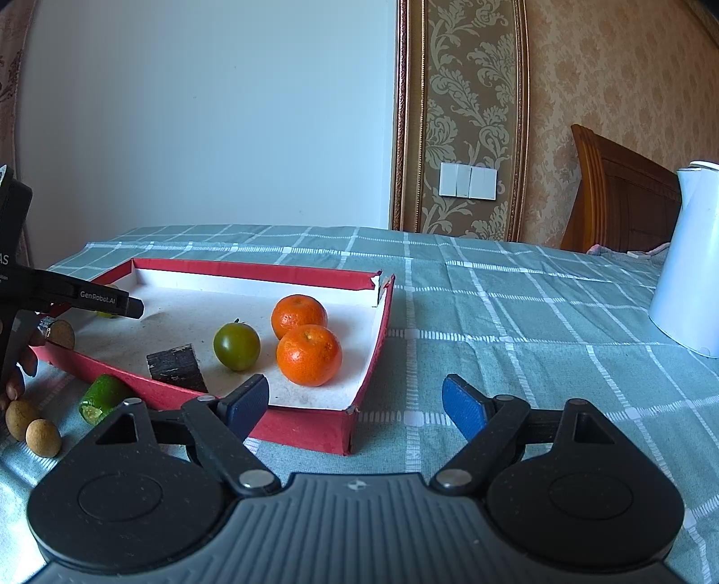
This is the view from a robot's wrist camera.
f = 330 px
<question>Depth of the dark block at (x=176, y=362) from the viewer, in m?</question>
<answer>about 0.188 m</answer>
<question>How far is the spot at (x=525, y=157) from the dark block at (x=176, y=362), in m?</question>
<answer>about 0.998 m</answer>
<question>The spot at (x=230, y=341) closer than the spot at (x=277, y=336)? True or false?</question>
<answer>true</answer>
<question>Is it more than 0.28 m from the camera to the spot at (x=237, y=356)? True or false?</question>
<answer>false</answer>
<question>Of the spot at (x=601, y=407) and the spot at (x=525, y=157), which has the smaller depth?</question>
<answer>the spot at (x=601, y=407)</answer>
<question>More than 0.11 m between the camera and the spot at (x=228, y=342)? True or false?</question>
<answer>true</answer>
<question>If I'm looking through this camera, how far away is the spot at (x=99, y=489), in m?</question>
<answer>about 0.041 m</answer>
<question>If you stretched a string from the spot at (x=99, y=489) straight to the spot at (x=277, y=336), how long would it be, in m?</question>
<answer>about 0.218 m</answer>
